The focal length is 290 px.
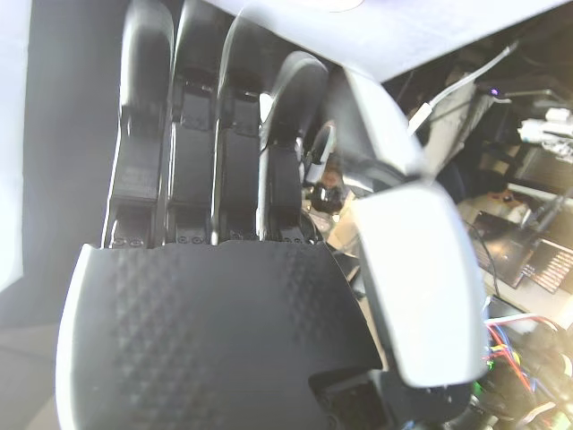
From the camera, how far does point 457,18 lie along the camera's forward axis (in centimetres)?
32.7
